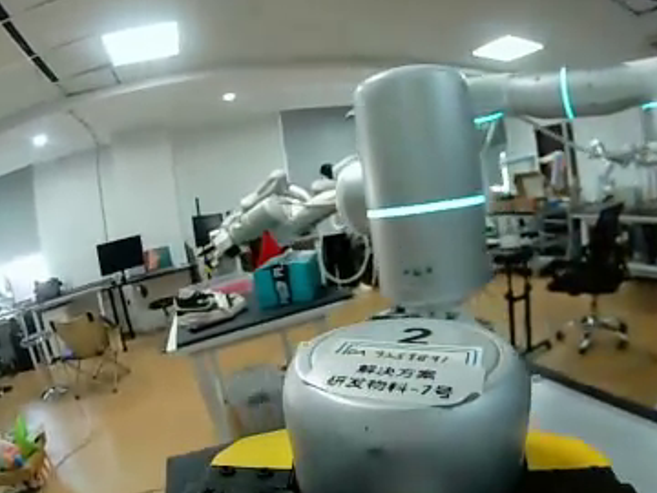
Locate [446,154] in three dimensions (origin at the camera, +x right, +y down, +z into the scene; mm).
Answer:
(84, -68, 268)

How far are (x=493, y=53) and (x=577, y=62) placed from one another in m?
1.247

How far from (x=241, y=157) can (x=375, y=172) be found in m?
5.001

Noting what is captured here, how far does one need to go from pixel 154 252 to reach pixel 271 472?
4.861 m

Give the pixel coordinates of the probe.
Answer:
[407,366]

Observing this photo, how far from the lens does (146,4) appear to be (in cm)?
206.2

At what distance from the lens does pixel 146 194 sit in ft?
14.877

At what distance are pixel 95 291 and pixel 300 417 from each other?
4818 mm

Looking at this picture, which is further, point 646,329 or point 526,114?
point 646,329

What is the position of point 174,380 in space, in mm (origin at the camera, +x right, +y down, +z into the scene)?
(-1317, 1053, 2878)

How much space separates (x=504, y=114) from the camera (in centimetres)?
65.3

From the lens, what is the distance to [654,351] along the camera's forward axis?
1.637 m

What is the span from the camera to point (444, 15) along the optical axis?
285.9cm

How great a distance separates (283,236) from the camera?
1.607 metres

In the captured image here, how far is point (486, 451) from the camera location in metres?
0.057

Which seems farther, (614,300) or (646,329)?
(614,300)

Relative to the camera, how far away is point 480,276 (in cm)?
28.6

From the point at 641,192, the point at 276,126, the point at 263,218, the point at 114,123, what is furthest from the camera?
the point at 276,126
